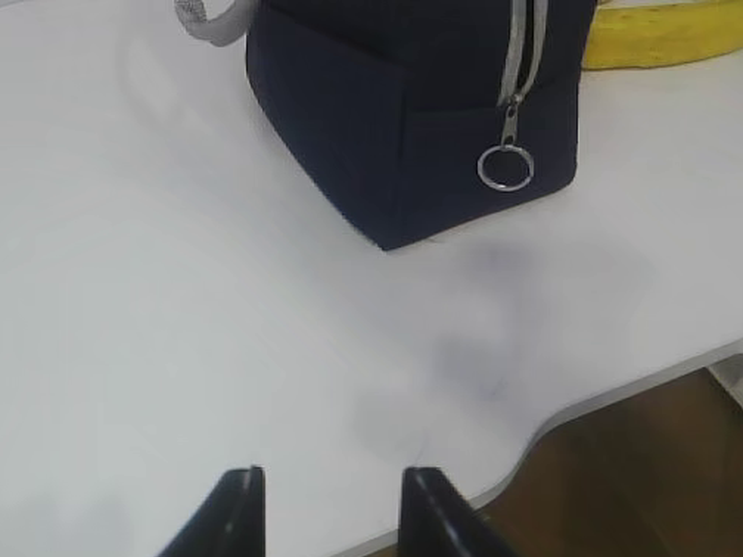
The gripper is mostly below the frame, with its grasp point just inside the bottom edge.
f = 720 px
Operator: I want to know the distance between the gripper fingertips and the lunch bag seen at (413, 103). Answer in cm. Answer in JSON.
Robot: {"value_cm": 29.8}
